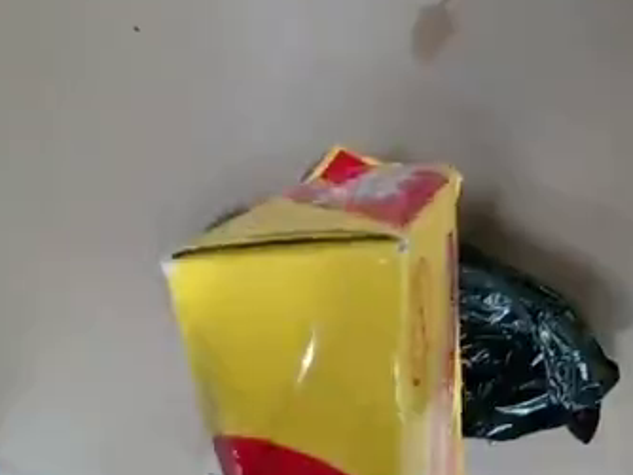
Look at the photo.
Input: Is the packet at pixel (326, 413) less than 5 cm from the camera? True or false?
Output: False.
